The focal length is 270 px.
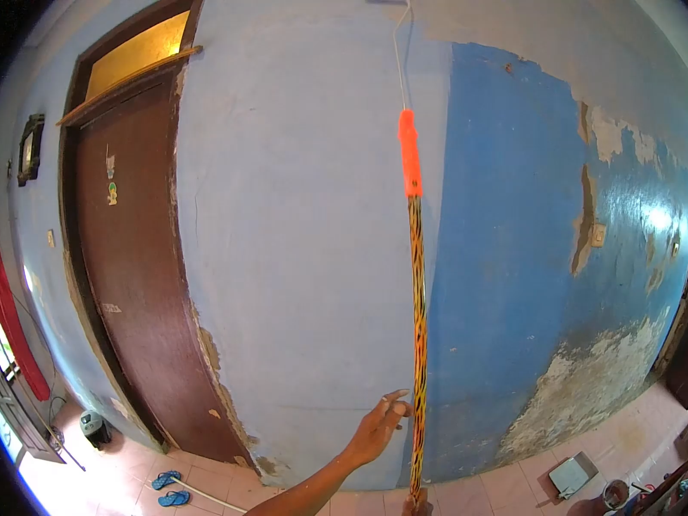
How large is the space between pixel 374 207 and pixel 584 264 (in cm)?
75.2

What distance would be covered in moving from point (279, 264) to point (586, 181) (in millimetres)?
973

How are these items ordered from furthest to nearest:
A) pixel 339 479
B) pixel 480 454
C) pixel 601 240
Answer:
pixel 480 454, pixel 601 240, pixel 339 479

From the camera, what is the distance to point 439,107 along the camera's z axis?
53.5cm

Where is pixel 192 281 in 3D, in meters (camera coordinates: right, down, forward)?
(-0.455, 0.070, 0.702)

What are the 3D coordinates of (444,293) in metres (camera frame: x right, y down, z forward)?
(0.267, 0.095, 0.672)

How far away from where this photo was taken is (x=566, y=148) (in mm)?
533

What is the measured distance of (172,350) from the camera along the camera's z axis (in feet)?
2.854

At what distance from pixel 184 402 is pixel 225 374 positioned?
0.549m

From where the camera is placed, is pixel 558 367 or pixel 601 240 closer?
pixel 601 240

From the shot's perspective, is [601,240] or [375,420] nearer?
[375,420]

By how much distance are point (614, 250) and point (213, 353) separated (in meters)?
1.502

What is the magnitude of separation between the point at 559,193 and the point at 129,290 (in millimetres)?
1534

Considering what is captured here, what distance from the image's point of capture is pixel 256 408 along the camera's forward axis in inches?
32.59

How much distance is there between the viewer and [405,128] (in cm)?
41.4

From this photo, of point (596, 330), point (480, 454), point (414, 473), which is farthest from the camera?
point (480, 454)

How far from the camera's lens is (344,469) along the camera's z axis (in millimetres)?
317

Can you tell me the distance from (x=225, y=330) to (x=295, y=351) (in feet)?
0.741

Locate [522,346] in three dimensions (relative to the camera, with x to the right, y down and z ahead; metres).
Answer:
(0.611, 0.311, 0.732)

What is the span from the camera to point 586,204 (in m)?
0.568

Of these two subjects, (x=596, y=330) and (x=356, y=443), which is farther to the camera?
(x=596, y=330)

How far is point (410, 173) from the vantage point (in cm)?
41.3

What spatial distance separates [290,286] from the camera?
0.691m
